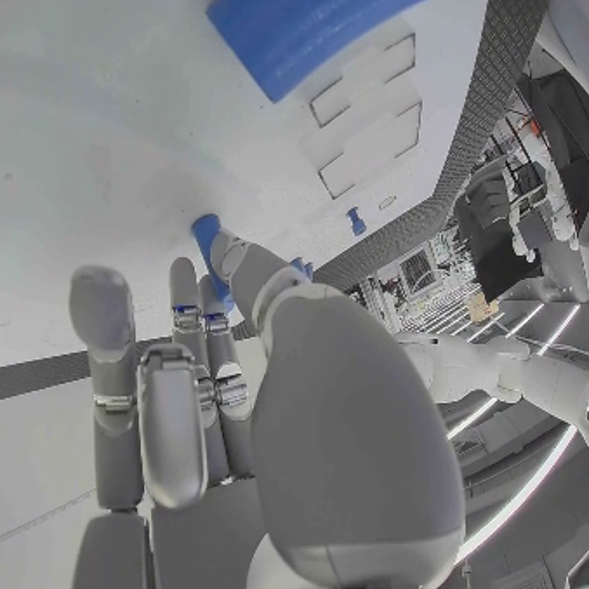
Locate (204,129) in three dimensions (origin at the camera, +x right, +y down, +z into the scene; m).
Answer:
(-0.038, -0.059, 0.090)

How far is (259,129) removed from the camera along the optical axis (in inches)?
4.12

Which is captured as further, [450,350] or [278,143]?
[450,350]

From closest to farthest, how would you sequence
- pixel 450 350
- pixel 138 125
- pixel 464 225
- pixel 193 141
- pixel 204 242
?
pixel 138 125 → pixel 193 141 → pixel 204 242 → pixel 450 350 → pixel 464 225

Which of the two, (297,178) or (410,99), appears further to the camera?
(297,178)

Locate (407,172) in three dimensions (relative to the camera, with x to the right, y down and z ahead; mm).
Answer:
(112, -98, 211)

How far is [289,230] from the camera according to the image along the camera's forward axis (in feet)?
0.68

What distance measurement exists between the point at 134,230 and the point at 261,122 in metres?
0.08

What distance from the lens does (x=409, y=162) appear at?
0.19 metres

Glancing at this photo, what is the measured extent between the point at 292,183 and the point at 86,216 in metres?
0.12

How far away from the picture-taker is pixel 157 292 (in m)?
0.18

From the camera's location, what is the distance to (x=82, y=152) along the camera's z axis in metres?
0.06

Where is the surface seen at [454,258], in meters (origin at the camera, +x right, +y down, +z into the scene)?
(2.341, -0.493, 3.026)

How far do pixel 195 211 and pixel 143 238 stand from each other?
0.111 ft

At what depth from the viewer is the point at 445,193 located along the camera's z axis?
0.34 metres

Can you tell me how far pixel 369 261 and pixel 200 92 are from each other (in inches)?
19.51

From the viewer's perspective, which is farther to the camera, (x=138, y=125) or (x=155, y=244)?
(x=155, y=244)

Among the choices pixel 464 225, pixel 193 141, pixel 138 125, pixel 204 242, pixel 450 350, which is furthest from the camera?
pixel 464 225

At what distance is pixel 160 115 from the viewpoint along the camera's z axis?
73mm

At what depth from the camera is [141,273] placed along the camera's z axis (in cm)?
14.5

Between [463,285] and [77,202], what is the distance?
4.02 meters

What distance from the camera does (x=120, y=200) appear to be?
0.296 ft
